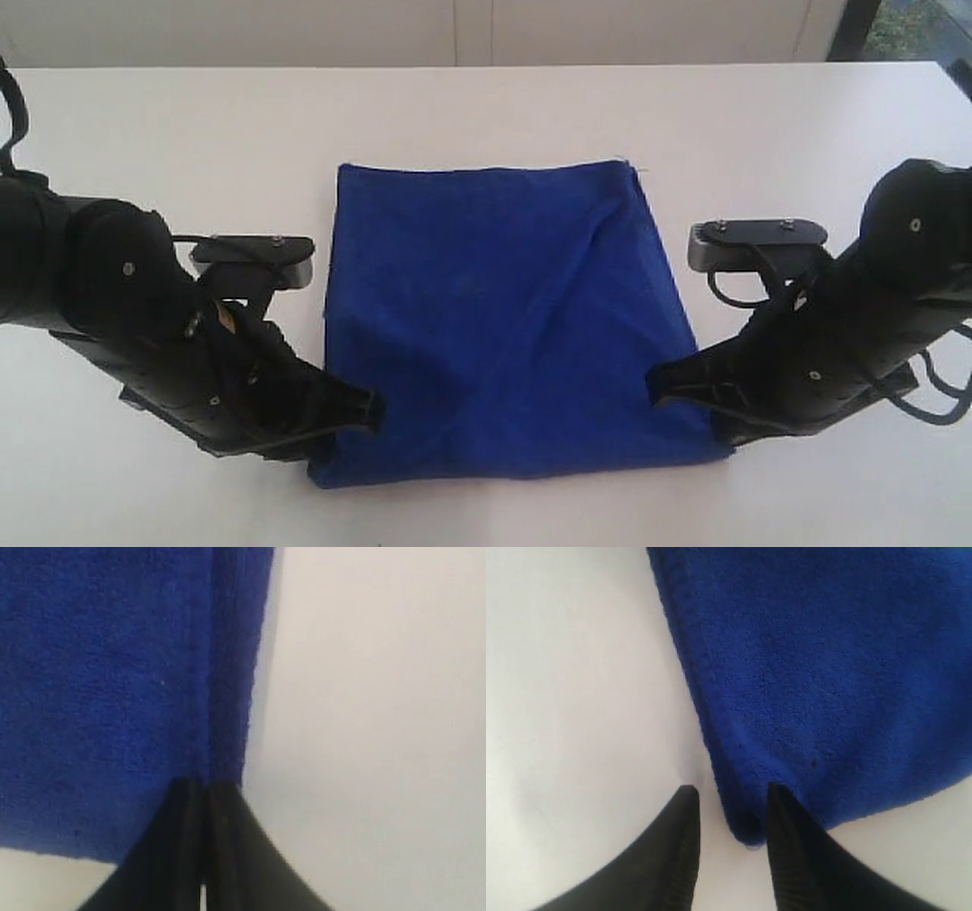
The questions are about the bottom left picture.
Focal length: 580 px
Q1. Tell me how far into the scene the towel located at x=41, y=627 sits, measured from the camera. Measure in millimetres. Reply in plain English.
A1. Looking through the camera, the towel located at x=41, y=627 is about 131 millimetres away.

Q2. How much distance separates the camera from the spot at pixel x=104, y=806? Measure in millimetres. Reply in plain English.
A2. The range from the camera to the spot at pixel x=104, y=806 is 141 millimetres.

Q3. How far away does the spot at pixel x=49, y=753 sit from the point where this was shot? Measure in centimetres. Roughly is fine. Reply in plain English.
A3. The spot at pixel x=49, y=753 lies at roughly 14 centimetres from the camera.

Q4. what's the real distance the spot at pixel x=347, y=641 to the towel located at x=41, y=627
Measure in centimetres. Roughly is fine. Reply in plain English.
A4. distance from the spot at pixel x=347, y=641 to the towel located at x=41, y=627 is roughly 7 centimetres

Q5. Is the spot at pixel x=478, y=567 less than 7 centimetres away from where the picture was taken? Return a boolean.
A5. False

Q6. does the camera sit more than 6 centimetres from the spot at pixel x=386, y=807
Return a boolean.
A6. True

